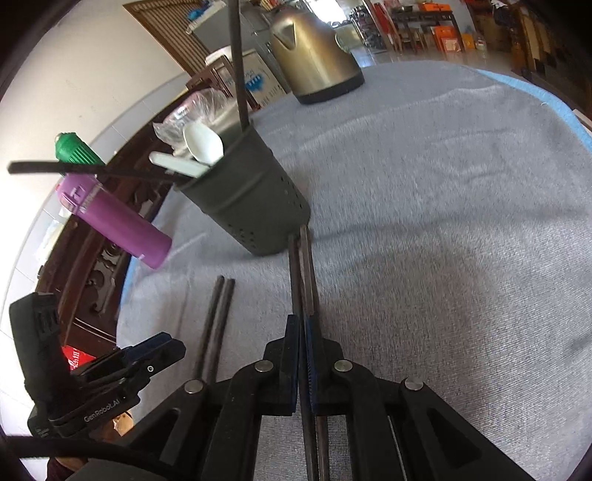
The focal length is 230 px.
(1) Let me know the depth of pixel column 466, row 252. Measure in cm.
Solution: Pixel column 466, row 252 sits about 12.0 cm away.
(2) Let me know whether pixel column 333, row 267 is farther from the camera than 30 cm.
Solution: No
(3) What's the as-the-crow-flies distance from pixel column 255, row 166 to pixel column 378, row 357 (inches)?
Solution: Roughly 5.8 in in a straight line.
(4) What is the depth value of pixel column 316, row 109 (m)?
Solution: Somewhere near 0.349 m.
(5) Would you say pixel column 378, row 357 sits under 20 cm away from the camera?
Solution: Yes
